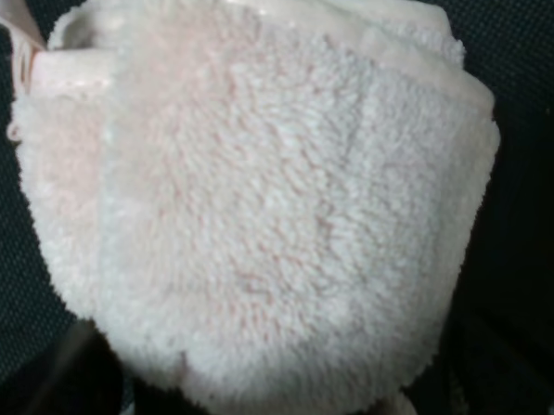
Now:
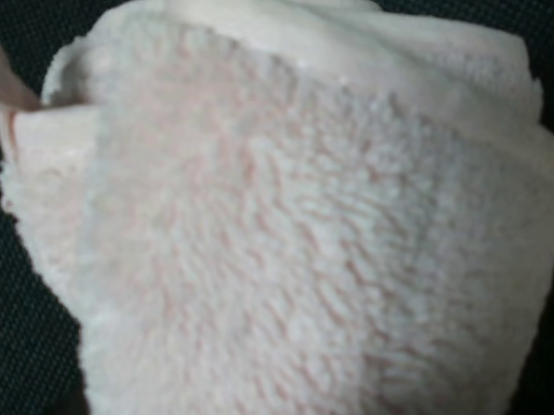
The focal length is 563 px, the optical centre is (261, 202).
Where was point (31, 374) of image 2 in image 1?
[39, 299]
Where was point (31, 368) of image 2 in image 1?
[39, 293]
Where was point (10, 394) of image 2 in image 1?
[19, 316]
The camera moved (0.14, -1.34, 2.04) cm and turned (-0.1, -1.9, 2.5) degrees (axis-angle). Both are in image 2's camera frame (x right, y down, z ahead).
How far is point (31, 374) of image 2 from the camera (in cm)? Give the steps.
Match in image 1: (39, 299)
Lens distortion: small
With the camera's turn undone = (39, 299) rotated by (0.1, 1.9, -2.5) degrees = (65, 306)
Disparity in y = 306 - 374 = -68 px
Pixels from centre = 306 - 202 = 104 px
Depth = (focal length · move down - pixels from centre · move ahead) / disparity = (563 · (-1.34) - 104 · 2.04) / (-68) = (-754.42 - 212.16) / (-68) = -966.58 / (-68) = 14.2 cm
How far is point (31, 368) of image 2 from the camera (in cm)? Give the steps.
Match in image 1: (39, 293)
Lens distortion: small
With the camera's turn undone = (39, 293) rotated by (0.1, 1.9, -2.5) degrees = (64, 300)
Disparity in y = 300 - 368 = -68 px
Pixels from centre = 300 - 202 = 98 px
Depth = (focal length · move down - pixels from centre · move ahead) / disparity = (563 · (-1.34) - 98 · 2.04) / (-68) = (-754.42 - 199.92) / (-68) = -954.34 / (-68) = 14.0 cm
